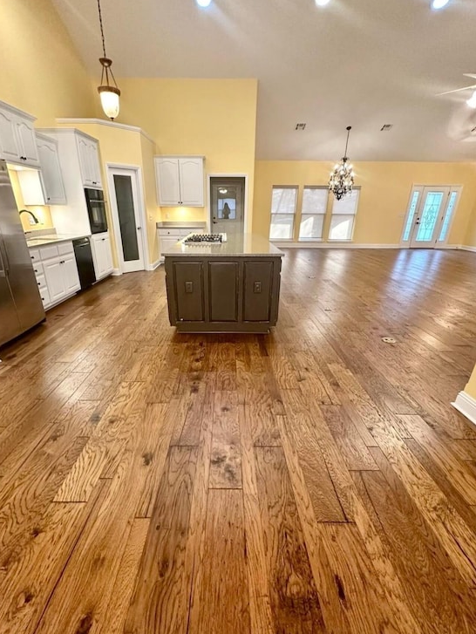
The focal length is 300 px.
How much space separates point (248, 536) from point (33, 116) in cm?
544

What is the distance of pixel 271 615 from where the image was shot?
94 centimetres

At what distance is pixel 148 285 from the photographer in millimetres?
5252

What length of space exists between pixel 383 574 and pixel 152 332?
2.79 metres

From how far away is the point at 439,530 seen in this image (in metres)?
1.26

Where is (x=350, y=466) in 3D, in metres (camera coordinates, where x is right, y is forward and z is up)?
(0.60, 1.58, -0.82)

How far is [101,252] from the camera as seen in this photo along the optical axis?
542cm

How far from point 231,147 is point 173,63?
1740 millimetres

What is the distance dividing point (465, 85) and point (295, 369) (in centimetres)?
859

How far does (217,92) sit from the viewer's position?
632 cm

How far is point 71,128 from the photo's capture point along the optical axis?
181 inches

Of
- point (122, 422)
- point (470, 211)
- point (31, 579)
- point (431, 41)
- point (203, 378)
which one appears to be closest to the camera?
point (31, 579)

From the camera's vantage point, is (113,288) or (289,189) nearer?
(113,288)

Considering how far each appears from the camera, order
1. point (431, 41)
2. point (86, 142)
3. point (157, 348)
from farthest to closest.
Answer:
point (431, 41) > point (86, 142) > point (157, 348)

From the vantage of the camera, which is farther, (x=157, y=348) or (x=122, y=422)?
(x=157, y=348)

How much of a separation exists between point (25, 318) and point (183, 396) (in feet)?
7.02

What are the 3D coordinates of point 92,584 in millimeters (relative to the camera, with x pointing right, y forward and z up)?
(-535, 996, -984)

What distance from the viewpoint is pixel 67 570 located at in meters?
1.04

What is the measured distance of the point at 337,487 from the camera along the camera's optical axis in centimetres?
145

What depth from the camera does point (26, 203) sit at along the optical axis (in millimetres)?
4293

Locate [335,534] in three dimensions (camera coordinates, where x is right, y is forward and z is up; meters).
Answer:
(0.41, 1.22, -0.93)

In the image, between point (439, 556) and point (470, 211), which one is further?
point (470, 211)

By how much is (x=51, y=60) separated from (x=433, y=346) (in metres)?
6.87
